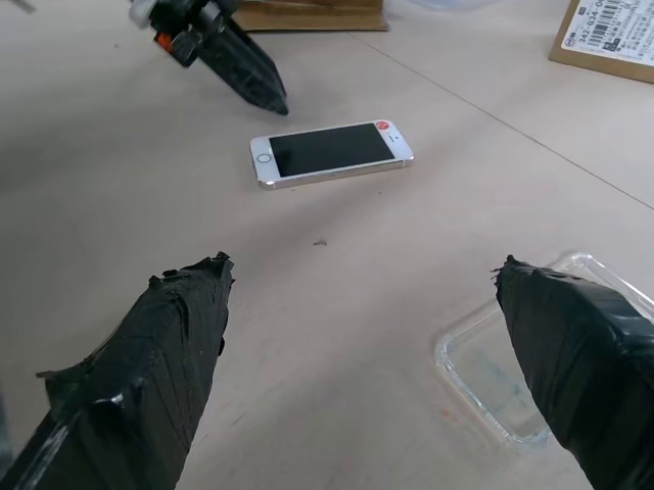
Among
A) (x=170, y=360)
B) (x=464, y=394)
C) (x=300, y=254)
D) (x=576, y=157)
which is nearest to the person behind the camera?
(x=170, y=360)

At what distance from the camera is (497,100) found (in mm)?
376

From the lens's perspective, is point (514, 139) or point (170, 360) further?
point (514, 139)

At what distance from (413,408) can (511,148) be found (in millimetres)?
232

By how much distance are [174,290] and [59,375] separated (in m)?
0.023

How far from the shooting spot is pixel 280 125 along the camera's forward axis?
1.065 ft

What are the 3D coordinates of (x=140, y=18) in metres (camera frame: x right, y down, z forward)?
(-0.120, -0.150, 0.264)

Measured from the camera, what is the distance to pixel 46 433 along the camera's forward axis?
53 mm

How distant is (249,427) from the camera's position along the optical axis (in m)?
0.172

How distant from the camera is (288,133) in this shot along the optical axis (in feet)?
1.040

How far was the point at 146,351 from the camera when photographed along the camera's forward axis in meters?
0.060

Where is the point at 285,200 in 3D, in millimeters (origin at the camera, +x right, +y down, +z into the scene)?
(-24, -29, 271)

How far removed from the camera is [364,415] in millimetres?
177

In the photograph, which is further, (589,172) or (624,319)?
(589,172)

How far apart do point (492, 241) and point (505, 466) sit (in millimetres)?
129

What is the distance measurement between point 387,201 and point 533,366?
197mm

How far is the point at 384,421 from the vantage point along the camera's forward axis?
0.176 meters

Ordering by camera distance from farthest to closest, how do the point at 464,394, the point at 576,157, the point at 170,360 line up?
1. the point at 576,157
2. the point at 464,394
3. the point at 170,360

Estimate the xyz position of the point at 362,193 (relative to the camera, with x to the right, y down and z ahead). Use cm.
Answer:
(2.8, -3.5, 27.8)

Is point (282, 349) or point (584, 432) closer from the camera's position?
point (584, 432)

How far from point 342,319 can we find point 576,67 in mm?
421

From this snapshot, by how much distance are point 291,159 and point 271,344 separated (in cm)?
14.4

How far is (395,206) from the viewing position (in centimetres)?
27.0
